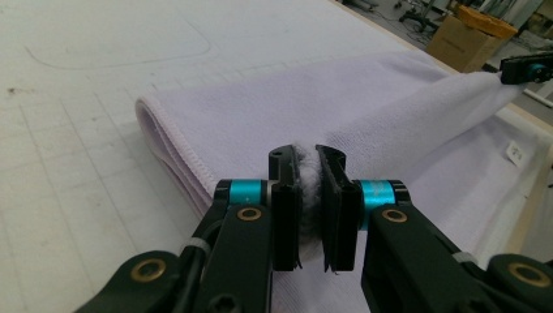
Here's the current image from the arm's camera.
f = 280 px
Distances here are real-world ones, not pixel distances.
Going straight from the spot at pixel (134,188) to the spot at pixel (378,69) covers 281 mm.
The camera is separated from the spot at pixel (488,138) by 303 mm.
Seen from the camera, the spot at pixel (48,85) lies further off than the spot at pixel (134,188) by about 36 mm.
